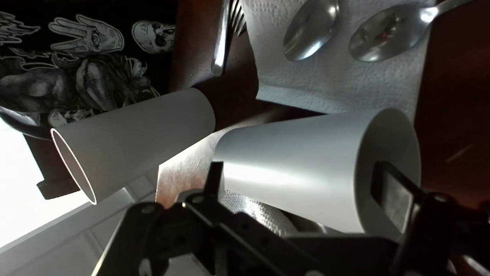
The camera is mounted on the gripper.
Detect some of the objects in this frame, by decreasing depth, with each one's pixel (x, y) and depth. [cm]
- black printed cloth: [62, 62]; 37.0 cm
- metal fork: [232, 12]; 27.5 cm
- white paper towel: [330, 80]; 22.9 cm
- metal spoon: [314, 23]; 20.8 cm
- metal spoon: [395, 29]; 17.1 cm

